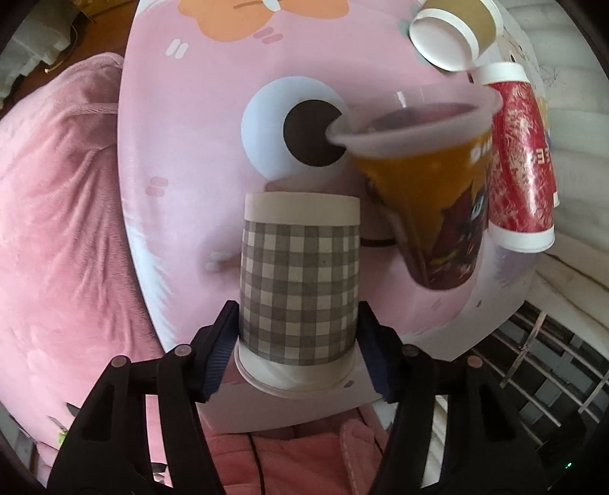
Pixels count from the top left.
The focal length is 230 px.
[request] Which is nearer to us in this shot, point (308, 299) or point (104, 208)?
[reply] point (308, 299)
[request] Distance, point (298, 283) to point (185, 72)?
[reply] 13.6 centimeters
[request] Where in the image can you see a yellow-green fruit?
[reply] not found
